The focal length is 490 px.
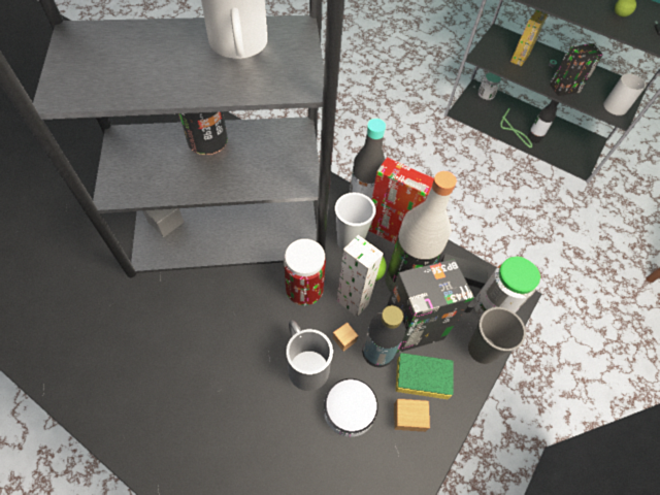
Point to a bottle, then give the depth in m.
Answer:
(423,230), 0.723 m

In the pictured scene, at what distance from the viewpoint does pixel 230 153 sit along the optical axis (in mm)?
796

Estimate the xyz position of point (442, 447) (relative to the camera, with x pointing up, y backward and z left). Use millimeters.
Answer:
(-315, -767, -178)

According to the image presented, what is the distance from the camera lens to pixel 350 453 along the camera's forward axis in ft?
2.477

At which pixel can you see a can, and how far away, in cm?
(351,407), 75.6 cm

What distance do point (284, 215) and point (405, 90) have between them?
4.664ft

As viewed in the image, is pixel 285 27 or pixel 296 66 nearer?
pixel 296 66

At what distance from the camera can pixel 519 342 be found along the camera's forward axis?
2.506 feet

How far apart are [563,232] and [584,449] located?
88.4 centimetres

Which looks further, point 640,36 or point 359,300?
point 640,36

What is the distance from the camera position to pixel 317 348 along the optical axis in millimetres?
809

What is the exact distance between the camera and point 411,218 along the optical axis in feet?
2.413

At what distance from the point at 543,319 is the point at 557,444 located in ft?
1.409

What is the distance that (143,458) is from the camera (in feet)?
2.418

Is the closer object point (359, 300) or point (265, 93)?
point (265, 93)

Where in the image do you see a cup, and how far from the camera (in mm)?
(498, 333), 833 mm

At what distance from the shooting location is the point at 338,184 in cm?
102.8

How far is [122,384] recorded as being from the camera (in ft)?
2.599

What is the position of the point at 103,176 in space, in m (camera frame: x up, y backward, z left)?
(0.110, -0.758, 0.353)

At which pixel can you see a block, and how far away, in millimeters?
(411,415), 757 millimeters

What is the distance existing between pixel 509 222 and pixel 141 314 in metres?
1.409
